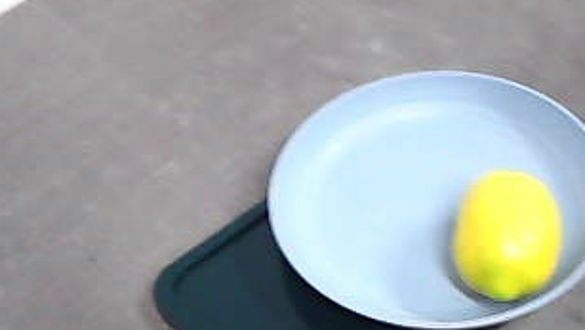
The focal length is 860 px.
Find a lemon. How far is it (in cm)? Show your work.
Pixel: (507, 224)
Edges: (456, 222), (559, 248)
Size in pixels = sqrt((559 - 456)**2 + (248 - 222)**2) = 106 px
Actual size ~ 5.6 cm
Depth = focal length * actual size / size in pixels = 860 * 5.6 / 106 = 45.4 cm
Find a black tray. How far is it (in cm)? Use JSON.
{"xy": [233, 296], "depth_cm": 51.8}
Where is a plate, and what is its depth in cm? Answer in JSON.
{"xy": [376, 168], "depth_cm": 56.8}
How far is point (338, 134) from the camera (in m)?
0.580
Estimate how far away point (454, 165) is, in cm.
56.2
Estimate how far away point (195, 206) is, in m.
0.574
